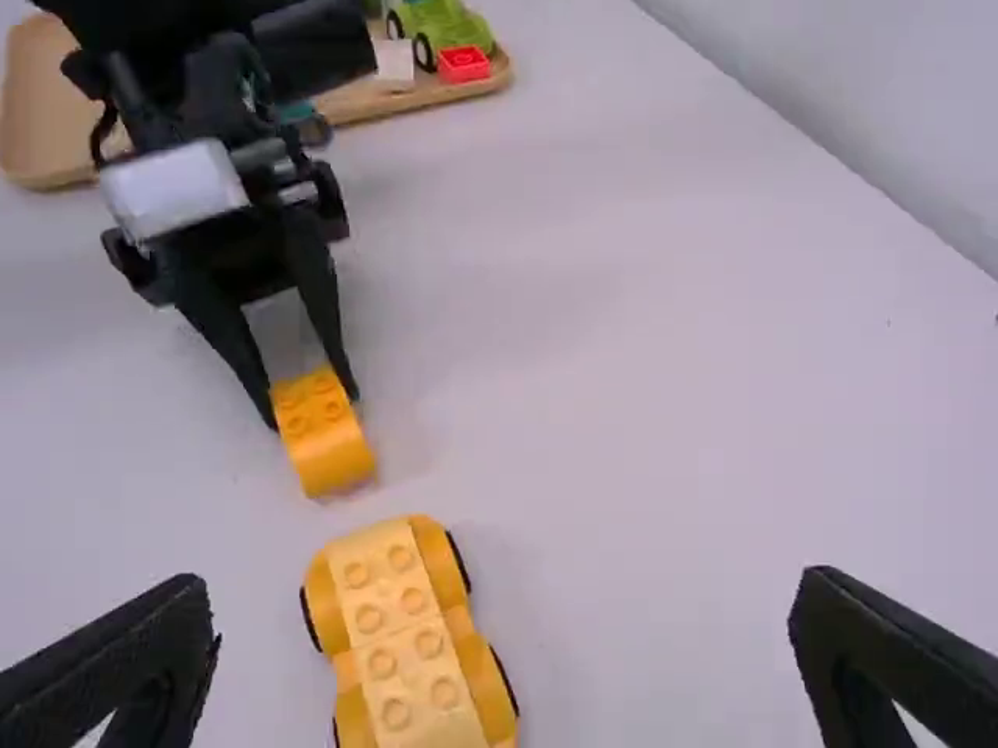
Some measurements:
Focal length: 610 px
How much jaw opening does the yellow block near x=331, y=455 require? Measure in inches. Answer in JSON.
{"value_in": 1.2}
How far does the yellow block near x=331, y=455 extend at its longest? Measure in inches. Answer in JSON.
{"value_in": 2.2}
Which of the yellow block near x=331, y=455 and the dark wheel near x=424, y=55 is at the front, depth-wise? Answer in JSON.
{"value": "yellow block"}
